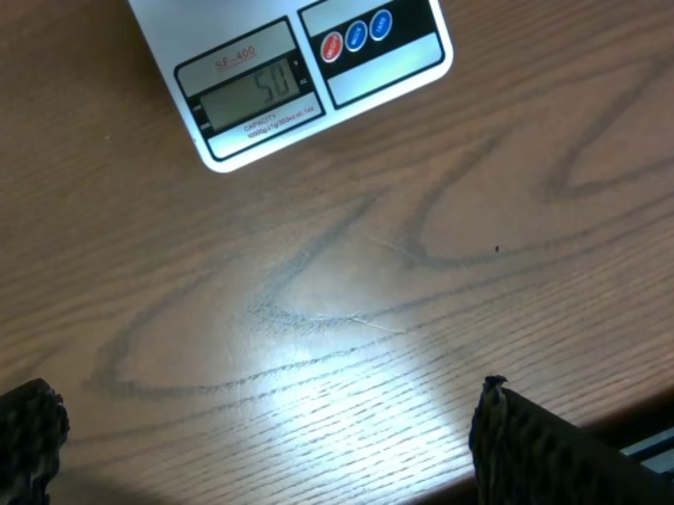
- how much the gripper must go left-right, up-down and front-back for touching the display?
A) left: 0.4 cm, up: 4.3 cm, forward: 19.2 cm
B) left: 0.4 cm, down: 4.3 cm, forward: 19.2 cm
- A) left: 0.4 cm, up: 4.3 cm, forward: 19.2 cm
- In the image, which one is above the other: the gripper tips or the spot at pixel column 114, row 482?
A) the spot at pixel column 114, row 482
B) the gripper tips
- B) the gripper tips
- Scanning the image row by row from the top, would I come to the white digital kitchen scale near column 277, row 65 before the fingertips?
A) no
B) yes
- B) yes
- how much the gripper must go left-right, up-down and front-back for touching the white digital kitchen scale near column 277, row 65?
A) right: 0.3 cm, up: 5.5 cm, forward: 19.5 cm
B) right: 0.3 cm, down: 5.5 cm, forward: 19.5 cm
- A) right: 0.3 cm, up: 5.5 cm, forward: 19.5 cm
